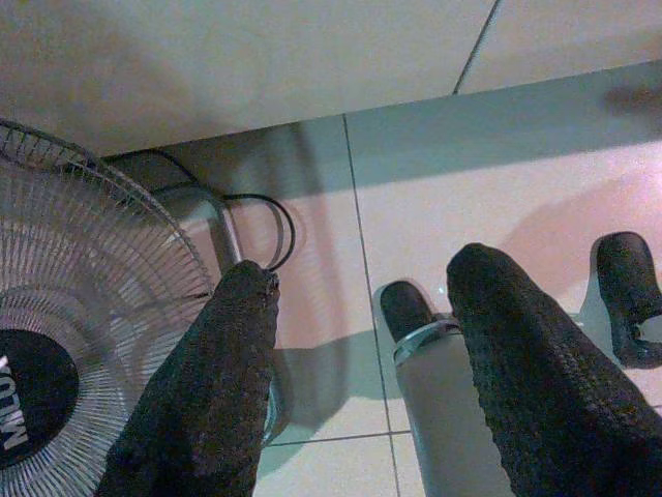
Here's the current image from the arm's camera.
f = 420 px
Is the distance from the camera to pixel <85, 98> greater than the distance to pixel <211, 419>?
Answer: Yes
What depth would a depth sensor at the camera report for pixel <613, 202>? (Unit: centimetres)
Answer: 60.4
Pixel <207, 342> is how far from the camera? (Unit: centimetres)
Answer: 7.1
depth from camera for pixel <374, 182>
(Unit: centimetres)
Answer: 63.6
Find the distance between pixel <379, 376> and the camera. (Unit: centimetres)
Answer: 63.6
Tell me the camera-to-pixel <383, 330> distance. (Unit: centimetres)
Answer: 63.7
